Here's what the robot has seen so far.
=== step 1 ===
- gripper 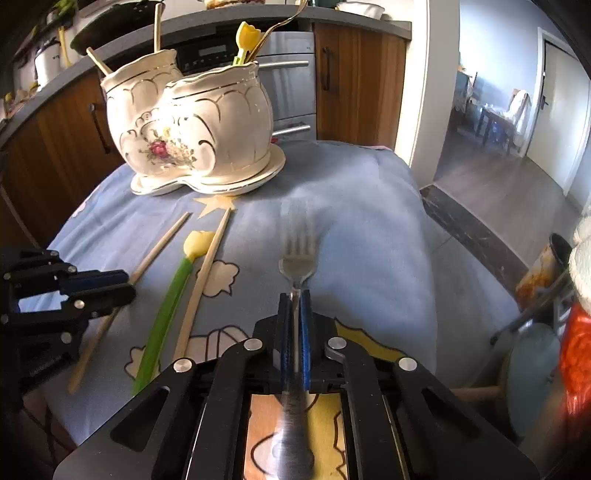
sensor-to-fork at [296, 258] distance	0.152 m
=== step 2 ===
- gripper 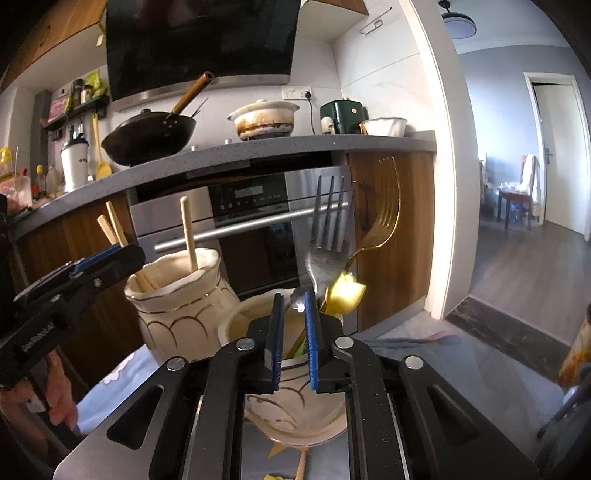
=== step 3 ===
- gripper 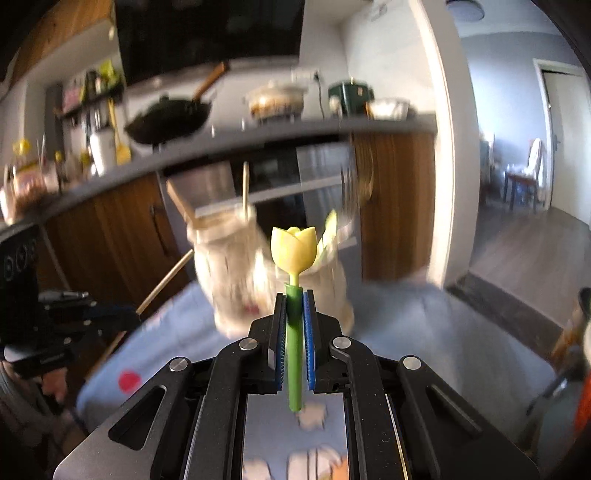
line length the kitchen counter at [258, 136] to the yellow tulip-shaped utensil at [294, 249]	0.509 m
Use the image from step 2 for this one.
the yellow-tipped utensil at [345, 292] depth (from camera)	0.136 m
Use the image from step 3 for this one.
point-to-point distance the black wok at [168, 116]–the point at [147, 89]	0.497 m
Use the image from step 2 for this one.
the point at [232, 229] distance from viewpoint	0.490 m
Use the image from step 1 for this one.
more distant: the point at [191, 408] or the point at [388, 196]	the point at [388, 196]
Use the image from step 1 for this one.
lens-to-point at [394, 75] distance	0.654 m
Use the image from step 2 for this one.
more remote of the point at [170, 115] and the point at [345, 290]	the point at [170, 115]
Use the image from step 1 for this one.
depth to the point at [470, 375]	0.449 m
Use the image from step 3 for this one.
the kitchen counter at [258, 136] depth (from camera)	0.534 m
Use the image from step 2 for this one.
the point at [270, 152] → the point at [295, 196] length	0.131 m
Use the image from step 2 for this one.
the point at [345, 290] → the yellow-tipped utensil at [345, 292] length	0.001 m
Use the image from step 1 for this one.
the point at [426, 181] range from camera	1.047 m
